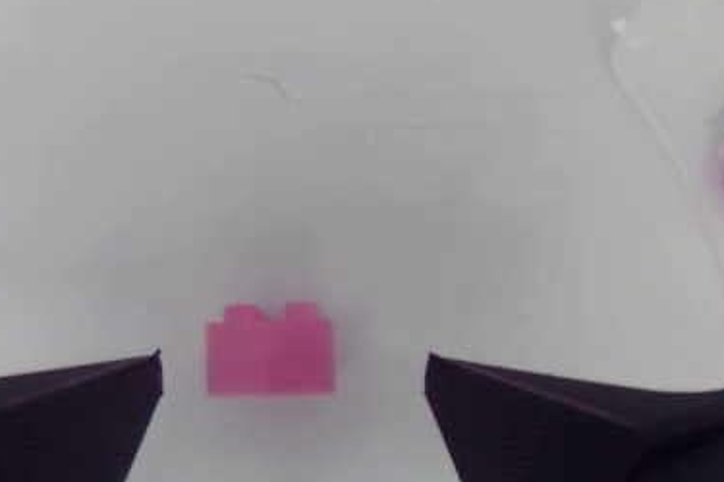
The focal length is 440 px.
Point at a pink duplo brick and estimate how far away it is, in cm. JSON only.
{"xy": [267, 355], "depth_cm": 10.5}
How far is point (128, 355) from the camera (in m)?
0.14
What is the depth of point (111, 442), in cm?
7.6
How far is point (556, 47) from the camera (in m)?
0.16
